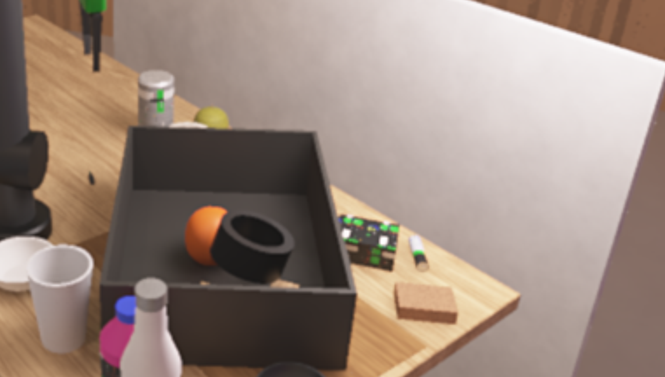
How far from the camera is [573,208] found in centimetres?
142.0

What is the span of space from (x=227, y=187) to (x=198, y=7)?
71.1 cm

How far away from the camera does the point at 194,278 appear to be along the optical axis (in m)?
1.163

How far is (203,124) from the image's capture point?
1.476m

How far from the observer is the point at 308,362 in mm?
1042

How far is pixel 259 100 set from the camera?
6.119 feet

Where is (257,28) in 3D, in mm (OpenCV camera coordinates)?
(-161, -348, 1789)

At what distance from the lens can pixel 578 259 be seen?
144.7cm

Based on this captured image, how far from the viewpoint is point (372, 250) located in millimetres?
1227

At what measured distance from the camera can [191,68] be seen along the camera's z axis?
2005 mm

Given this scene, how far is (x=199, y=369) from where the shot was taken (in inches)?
40.27

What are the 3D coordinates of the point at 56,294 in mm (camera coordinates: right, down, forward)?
(-323, 127, 949)

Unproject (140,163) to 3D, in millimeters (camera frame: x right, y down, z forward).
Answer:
(-308, -39, 1311)

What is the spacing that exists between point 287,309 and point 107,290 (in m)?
0.212

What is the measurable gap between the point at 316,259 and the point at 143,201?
0.973 feet
